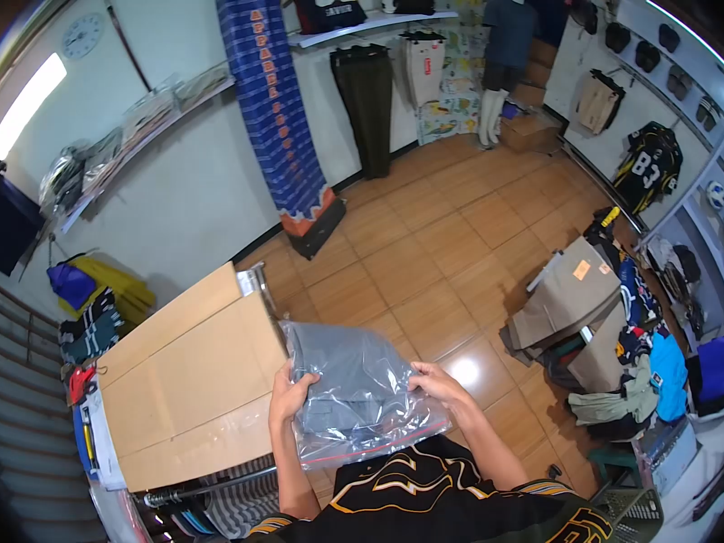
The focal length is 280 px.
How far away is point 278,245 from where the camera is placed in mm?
1968

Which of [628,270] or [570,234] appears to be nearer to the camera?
[628,270]

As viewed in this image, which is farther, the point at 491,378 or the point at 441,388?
the point at 491,378

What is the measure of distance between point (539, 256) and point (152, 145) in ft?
8.091

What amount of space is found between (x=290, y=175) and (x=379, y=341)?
4.087 ft

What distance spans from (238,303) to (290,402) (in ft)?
1.081

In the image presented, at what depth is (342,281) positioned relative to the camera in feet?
5.767

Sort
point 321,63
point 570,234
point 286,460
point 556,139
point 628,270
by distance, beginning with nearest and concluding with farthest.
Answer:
point 286,460 → point 628,270 → point 321,63 → point 570,234 → point 556,139

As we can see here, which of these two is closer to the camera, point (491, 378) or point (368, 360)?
point (368, 360)

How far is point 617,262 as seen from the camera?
97.7 centimetres

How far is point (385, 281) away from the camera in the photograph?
1.696m

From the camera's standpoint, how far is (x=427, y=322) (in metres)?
1.553

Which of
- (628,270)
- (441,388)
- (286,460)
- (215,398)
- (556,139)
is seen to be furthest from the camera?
(556,139)

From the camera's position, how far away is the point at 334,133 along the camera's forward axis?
1.753 metres

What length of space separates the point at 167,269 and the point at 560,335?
8.416 ft

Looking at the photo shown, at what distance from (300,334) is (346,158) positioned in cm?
163.8

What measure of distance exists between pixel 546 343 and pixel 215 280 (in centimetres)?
148.2

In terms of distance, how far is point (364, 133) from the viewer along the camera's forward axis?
1.620 m

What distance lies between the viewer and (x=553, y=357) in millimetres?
1242

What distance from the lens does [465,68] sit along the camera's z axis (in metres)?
1.750

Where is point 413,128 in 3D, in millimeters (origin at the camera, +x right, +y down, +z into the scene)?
(415, -1176, 2038)

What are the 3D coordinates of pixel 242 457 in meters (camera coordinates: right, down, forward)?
(-0.284, 0.433, 0.499)

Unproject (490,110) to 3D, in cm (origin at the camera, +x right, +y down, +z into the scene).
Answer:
(106.3, -135.4, 186.1)
